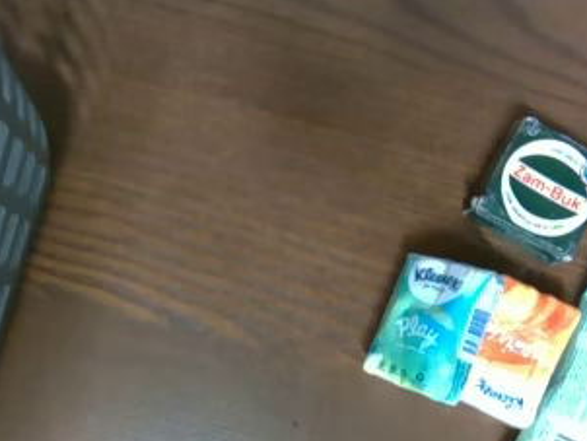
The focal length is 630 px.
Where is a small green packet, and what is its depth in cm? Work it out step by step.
Location: (551, 177)
Edge pixels: (515, 240), (574, 139)
Size in the image = √((574 − 515)² + (240 − 139)²) = 117 px
True size ≈ 6.6 cm
Distance = focal length × true size / size in the image = 630 × 6.6 / 117 = 35.5 cm
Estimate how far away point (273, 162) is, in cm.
38.6
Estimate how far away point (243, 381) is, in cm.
38.2
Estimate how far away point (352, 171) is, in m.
0.385
